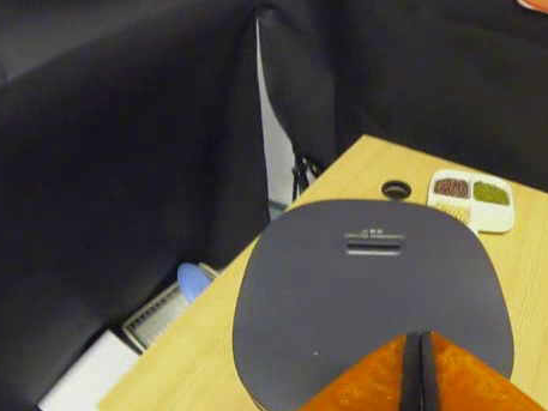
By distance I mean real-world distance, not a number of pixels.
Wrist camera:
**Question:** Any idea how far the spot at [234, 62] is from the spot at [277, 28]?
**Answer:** about 152 mm

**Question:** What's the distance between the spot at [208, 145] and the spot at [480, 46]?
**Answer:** about 730 mm

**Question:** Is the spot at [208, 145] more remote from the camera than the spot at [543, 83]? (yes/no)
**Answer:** yes

